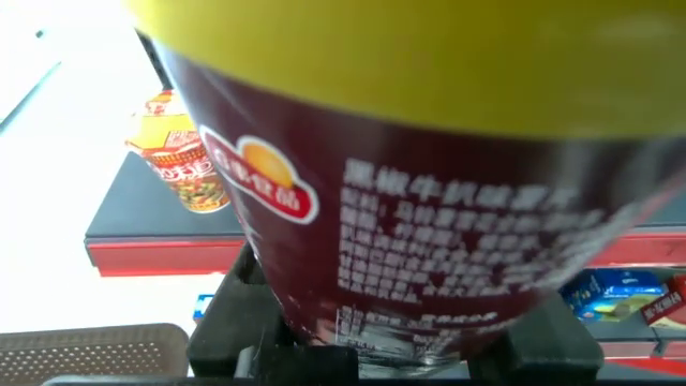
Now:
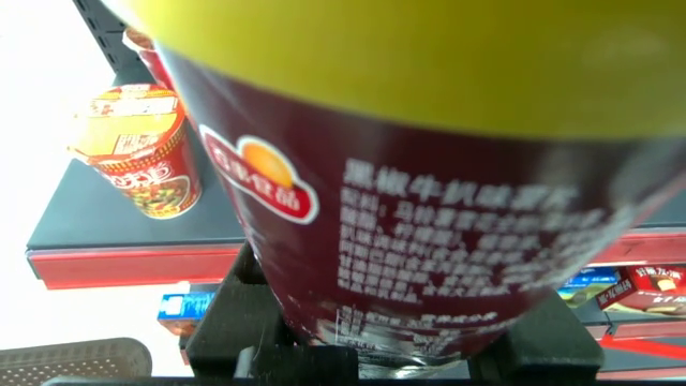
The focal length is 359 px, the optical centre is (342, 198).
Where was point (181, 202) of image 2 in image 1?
[221, 197]
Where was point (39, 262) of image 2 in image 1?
[95, 249]
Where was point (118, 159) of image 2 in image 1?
[168, 151]
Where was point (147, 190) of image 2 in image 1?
[191, 183]
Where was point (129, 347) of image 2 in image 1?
[170, 332]
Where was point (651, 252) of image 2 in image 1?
out of view
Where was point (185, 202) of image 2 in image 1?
[224, 197]
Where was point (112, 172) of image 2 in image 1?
[162, 164]
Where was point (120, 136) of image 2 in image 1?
[170, 132]
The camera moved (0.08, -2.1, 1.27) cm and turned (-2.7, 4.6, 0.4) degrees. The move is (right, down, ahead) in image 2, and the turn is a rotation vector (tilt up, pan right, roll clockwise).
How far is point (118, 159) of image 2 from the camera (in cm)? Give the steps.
Match in image 1: (168, 151)
Lens distortion: small
Without the rotation = (168, 151) rotated by (2.7, -4.6, -0.4) degrees = (129, 133)
Parallax in y = 133 - 159 = -26 px
Pixels from centre = 133 - 198 = -65 px
Depth = (focal length × move down - pixels from centre × move ahead) / parallax = (359 × (-2.1) - (-65) × 1.27) / (-26) = (-753.9 - (-82.55)) / (-26) = -671.35 / (-26) = 25.8 cm
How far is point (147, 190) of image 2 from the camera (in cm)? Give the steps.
Match in image 1: (191, 183)
Lens distortion: small
Without the rotation = (191, 183) rotated by (2.7, -4.6, -0.4) degrees = (155, 166)
Parallax in y = 166 - 190 = -24 px
Pixels from centre = 166 - 198 = -32 px
Depth = (focal length × move down - pixels from centre × move ahead) / parallax = (359 × (-2.1) - (-32) × 1.27) / (-24) = (-753.9 - (-40.64)) / (-24) = -713.26 / (-24) = 29.7 cm
